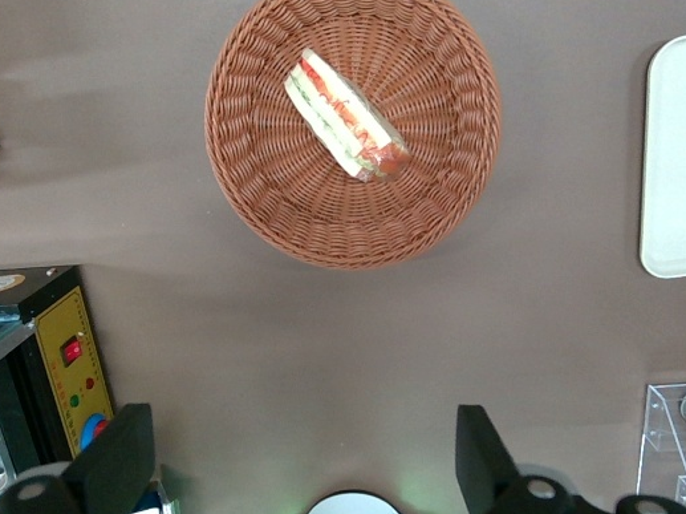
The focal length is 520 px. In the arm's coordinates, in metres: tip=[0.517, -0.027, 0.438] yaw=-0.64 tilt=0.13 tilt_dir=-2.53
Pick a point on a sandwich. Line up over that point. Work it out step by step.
Sandwich: pixel (345, 118)
Going straight down, the gripper lands at: (348, 185)
Error right in the picture: about 0.000 m
Error up in the picture: about 0.076 m
Picture right, in the arm's axes = (cos(yaw), sin(yaw)) = (cos(-0.64), sin(-0.64)) = (0.802, -0.597)
Picture up, in the arm's axes = (-sin(yaw), cos(yaw)) = (0.597, 0.802)
Move = error right * picture right + error up * picture up = 0.000 * (0.802, -0.597) + 0.076 * (0.597, 0.802) = (0.045, 0.061) m
Target = tip + move = (0.517, -0.027) + (0.045, 0.061) = (0.562, 0.034) m
Length of the move = sqrt(0.045^2 + 0.061^2) = 0.076 m
Already lined up (within 0.02 m)? 0.076 >= 0.02, so no
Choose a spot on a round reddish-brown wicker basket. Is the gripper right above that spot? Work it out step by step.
Round reddish-brown wicker basket: pixel (266, 181)
Going straight down, the gripper lands at: (348, 185)
Error right in the picture: about -0.092 m
Error up in the picture: about 0.006 m
Picture right, in the arm's axes = (cos(yaw), sin(yaw)) = (cos(-0.64), sin(-0.64)) = (0.802, -0.597)
Picture up, in the arm's axes = (-sin(yaw), cos(yaw)) = (0.597, 0.802)
Move = error right * picture right + error up * picture up = -0.092 * (0.802, -0.597) + 0.006 * (0.597, 0.802) = (-0.070, 0.060) m
Target = tip + move = (0.517, -0.027) + (-0.070, 0.060) = (0.447, 0.033) m
Length of the move = sqrt((-0.070)^2 + 0.060^2) = 0.092 m
Lined up (within 0.02 m)? 0.092 >= 0.02, so no
